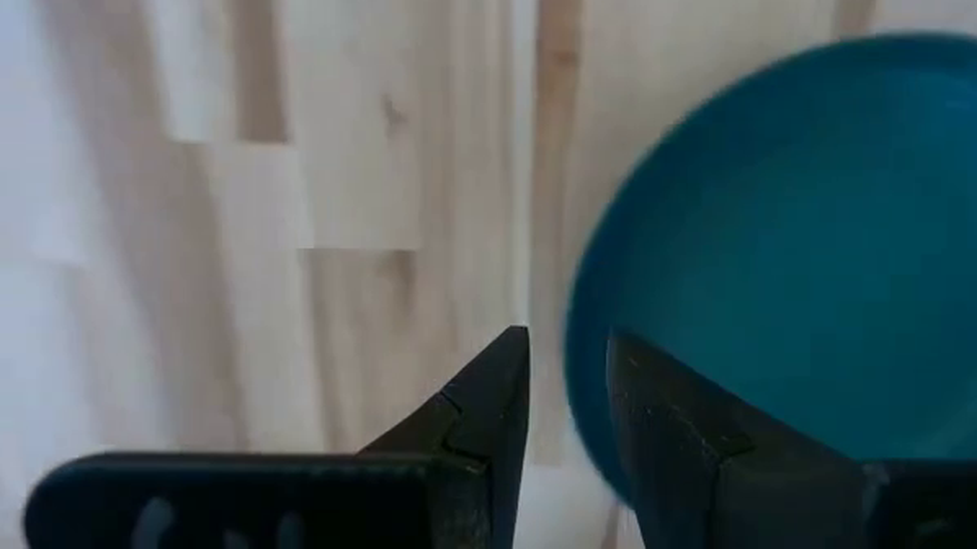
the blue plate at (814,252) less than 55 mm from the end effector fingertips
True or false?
False
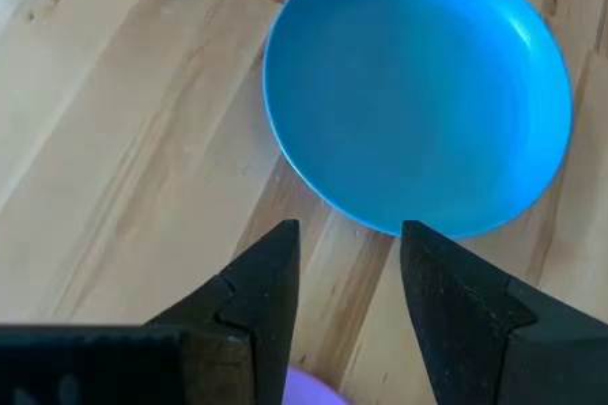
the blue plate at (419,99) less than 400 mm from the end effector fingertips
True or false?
True
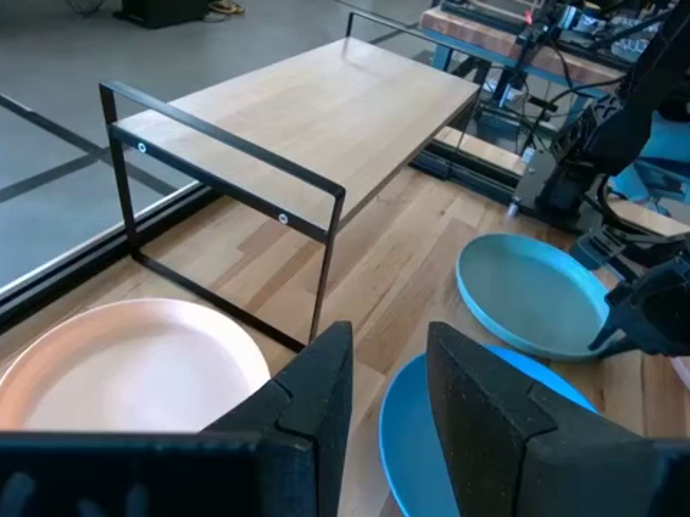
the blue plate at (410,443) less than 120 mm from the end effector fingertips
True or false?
False
